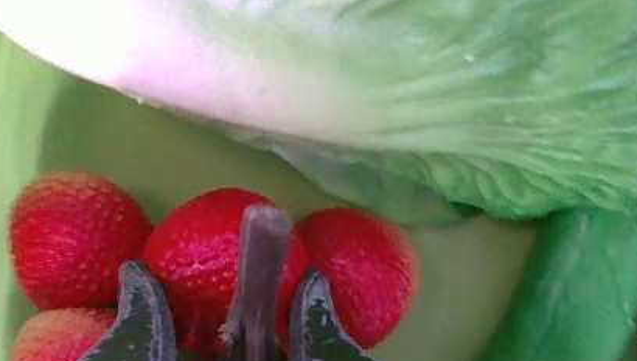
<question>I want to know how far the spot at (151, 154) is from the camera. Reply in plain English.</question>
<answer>The spot at (151, 154) is at a depth of 19 centimeters.</answer>
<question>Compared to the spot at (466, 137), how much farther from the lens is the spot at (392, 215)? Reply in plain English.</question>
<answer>The camera's distance to the spot at (392, 215) is greater than its distance to the spot at (466, 137) by 5 centimeters.</answer>
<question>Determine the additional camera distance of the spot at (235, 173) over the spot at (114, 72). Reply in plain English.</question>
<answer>The front-to-back separation from the spot at (114, 72) back to the spot at (235, 173) is 6 centimeters.</answer>
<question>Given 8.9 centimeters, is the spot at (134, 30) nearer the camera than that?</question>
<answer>No.</answer>
